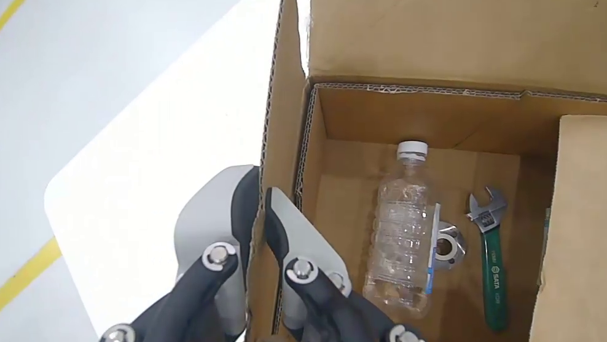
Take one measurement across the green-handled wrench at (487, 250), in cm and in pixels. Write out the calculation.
Real size ≈ 13.5 cm
Edges: (487, 187), (487, 326)
Apparent size = 326 − 187 = 139 px
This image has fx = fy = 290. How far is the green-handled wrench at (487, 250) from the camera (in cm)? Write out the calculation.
Distance = focal length × real size ÷ apparent size = 290 × 13.5 ÷ 139 = 28.2 cm
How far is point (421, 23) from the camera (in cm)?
18.3
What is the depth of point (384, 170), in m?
0.312
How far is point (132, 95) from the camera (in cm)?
129.3
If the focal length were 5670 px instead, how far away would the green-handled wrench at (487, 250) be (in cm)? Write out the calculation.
Distance = focal length × real size ÷ apparent size = 5670 × 13.5 ÷ 139 = 550.7 cm
